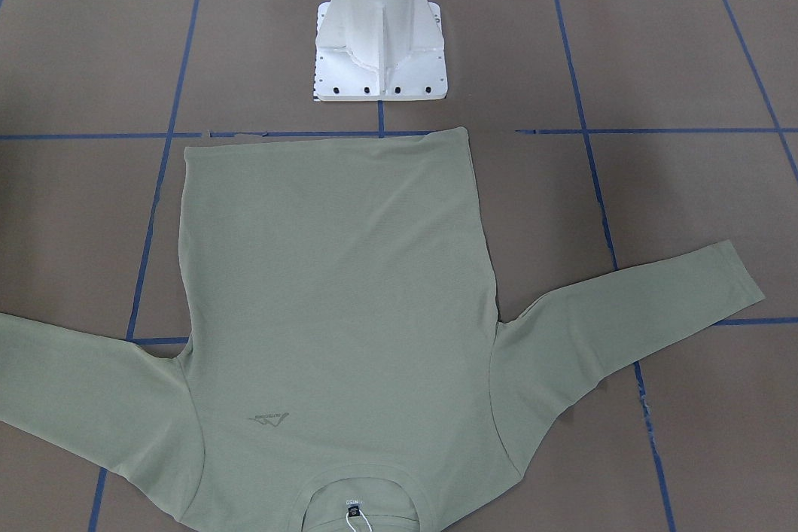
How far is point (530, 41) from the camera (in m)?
1.123
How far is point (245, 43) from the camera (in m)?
1.080
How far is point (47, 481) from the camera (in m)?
0.725
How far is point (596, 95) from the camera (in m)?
1.066
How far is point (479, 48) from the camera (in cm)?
111.3
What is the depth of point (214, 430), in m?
0.754
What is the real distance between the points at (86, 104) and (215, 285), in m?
0.483
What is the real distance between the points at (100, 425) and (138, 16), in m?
0.844
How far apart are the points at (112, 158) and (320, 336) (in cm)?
52.9
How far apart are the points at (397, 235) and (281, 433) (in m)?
0.368
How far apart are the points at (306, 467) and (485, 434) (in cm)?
26.4
